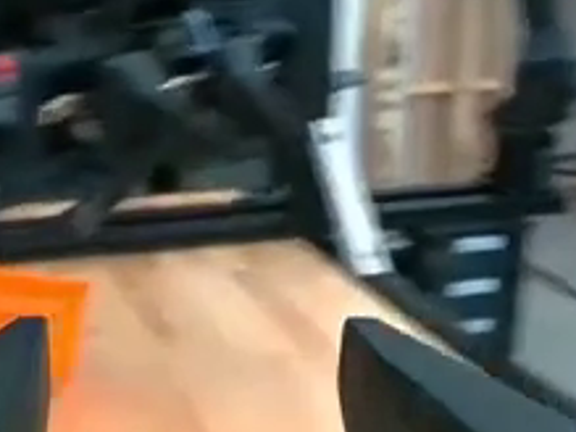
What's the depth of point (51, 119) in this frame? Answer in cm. around 45.7cm
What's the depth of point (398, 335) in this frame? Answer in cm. around 10.4cm
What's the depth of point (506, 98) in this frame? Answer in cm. around 91.8cm
